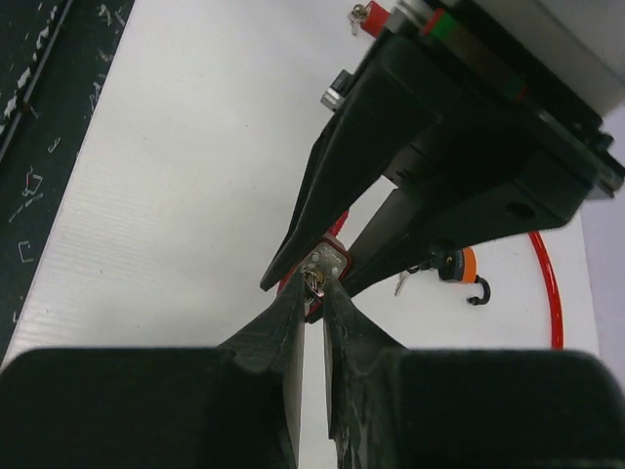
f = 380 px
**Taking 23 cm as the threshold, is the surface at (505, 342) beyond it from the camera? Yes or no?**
Yes.

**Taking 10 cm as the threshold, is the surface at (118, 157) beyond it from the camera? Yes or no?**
Yes.

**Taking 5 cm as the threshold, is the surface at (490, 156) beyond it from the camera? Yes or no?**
Yes.

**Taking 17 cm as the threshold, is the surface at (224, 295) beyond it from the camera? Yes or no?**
Yes.

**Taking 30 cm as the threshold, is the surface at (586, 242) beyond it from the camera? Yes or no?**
Yes.

